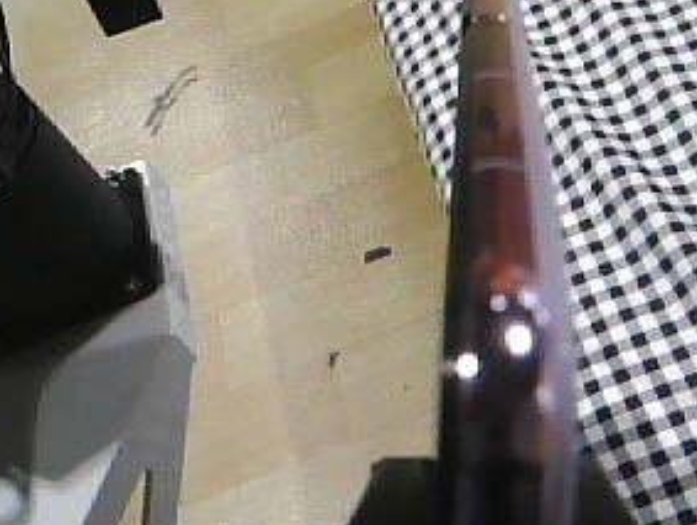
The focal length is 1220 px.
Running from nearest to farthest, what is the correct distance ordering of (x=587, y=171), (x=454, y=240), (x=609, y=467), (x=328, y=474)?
(x=454, y=240) < (x=609, y=467) < (x=587, y=171) < (x=328, y=474)

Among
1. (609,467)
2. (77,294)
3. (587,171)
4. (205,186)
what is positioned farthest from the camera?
(205,186)

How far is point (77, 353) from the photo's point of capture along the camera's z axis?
1.882 ft

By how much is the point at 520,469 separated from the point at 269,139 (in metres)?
1.685

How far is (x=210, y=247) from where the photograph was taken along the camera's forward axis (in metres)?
1.679

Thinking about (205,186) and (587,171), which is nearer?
(587,171)

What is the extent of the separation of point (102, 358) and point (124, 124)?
136.7cm

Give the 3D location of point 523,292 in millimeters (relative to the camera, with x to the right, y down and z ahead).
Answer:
(14, 2, 96)

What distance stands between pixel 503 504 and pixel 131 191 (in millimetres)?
537

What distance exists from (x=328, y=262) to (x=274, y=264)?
78 millimetres

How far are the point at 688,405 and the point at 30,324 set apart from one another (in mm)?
399

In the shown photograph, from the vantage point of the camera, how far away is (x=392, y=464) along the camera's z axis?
123mm

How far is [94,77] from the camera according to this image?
6.516ft

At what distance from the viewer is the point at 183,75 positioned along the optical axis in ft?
6.271

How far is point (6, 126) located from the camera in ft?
1.683

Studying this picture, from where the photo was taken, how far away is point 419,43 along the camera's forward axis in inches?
40.56

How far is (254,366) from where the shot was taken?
1531 mm

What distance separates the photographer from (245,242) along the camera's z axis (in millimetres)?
1657

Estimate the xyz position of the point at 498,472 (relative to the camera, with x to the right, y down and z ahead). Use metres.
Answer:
(0.011, 0.016, 0.092)

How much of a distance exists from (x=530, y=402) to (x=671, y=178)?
78.4 cm

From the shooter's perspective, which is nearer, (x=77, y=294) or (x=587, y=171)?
(x=77, y=294)

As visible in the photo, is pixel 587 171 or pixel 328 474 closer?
pixel 587 171

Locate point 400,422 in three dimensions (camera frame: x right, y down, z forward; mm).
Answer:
(60, 185, 1404)
